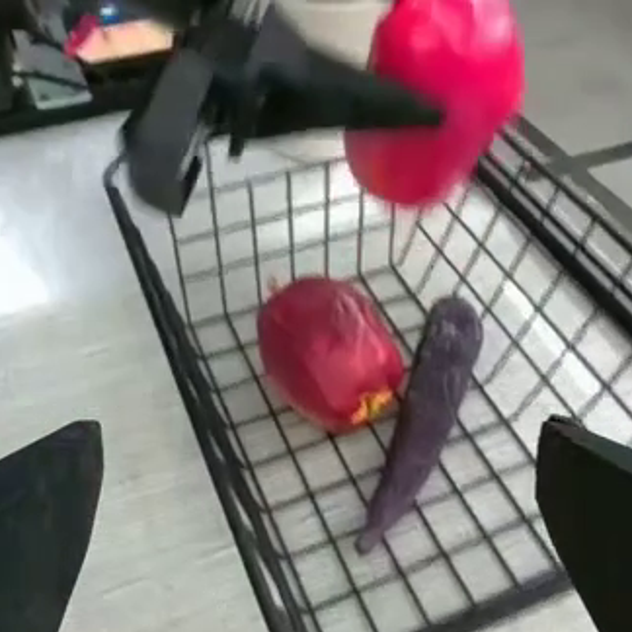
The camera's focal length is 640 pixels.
### Which way would a fan aimed from the red-orange fruit at 322,352 at the dark eggplant push the air, right or left as seen by the camera?
1. left 2. right
2.

### If paper is unrolled rightward across the image from beyond both, which of the dark eggplant or the red-orange fruit at 322,352 vanishes under it first?
1. the red-orange fruit 2. the dark eggplant
1.

